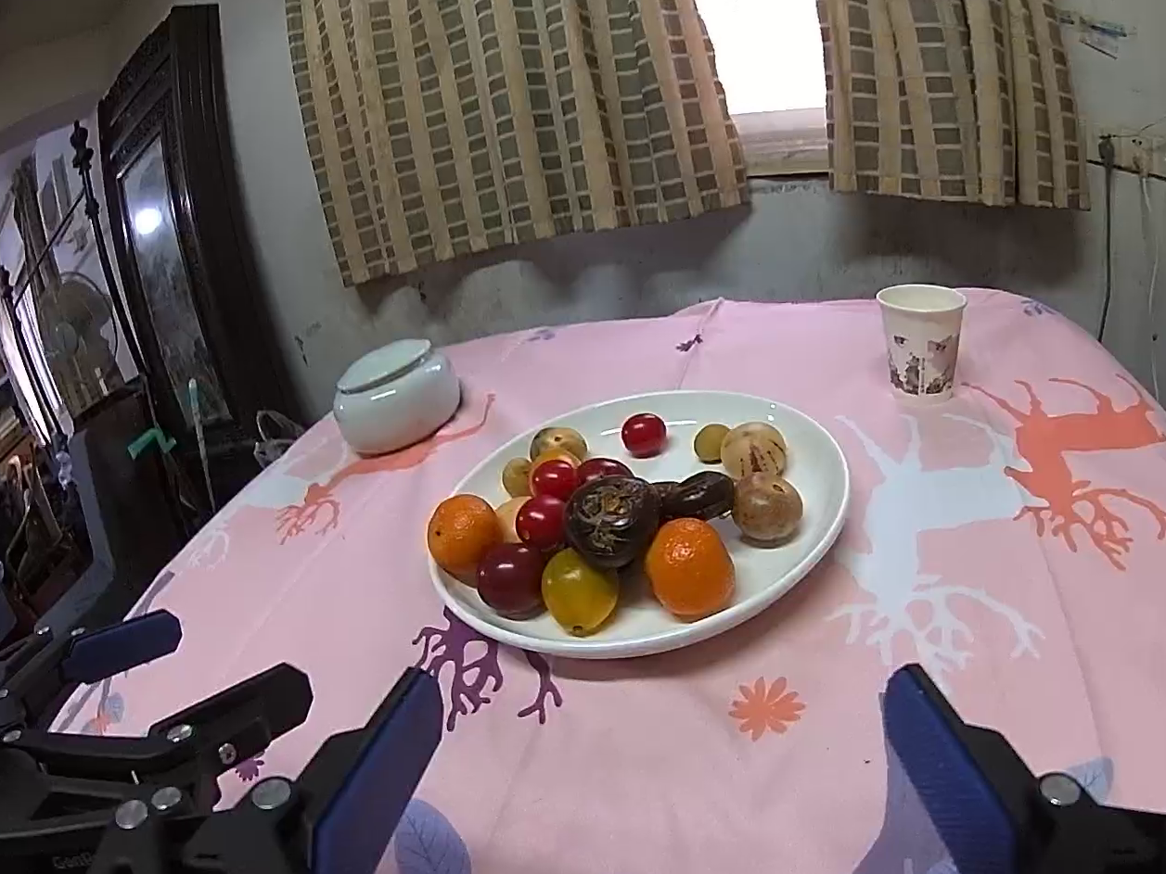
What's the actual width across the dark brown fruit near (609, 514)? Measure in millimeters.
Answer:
The real width of the dark brown fruit near (609, 514) is roughly 44 mm.
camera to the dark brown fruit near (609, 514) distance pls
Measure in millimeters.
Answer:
From where the picture was taken, the dark brown fruit near (609, 514) is about 262 mm away.
